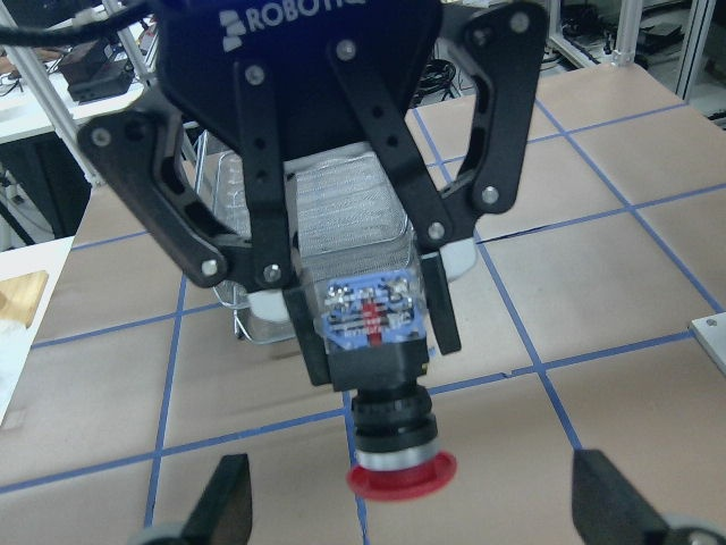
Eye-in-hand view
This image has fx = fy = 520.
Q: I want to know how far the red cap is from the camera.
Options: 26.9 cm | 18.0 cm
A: 26.9 cm
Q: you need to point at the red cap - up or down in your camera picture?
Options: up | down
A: down
